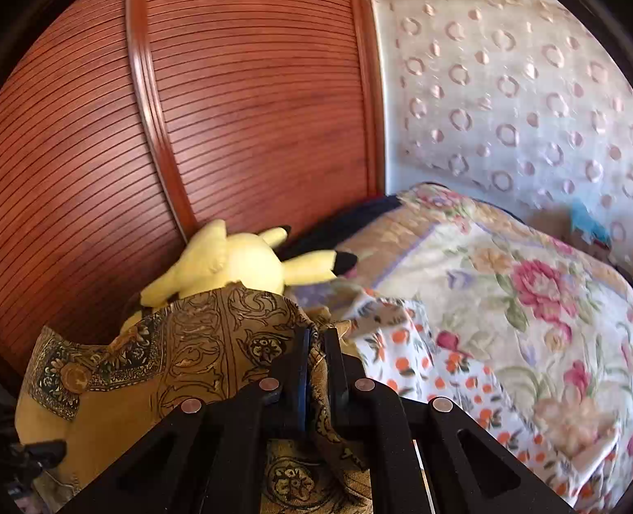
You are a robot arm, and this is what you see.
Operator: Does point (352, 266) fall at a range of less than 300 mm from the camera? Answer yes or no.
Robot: No
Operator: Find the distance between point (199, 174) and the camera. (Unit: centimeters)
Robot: Roughly 51.8 cm from the viewpoint.
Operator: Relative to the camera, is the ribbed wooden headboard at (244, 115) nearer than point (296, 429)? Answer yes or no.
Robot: No
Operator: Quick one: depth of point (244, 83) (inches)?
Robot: It's about 19.2 in away.
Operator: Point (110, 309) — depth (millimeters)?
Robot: About 473 mm from the camera.
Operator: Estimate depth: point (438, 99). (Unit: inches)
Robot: It's about 44.3 in away.
